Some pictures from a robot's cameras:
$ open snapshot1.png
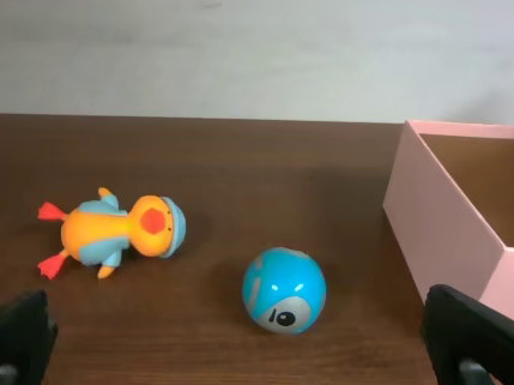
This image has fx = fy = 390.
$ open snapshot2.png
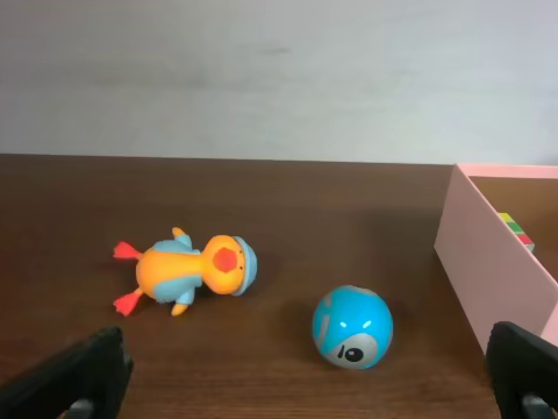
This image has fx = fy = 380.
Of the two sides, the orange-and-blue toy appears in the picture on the left.
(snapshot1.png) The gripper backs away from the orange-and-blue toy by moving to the right.
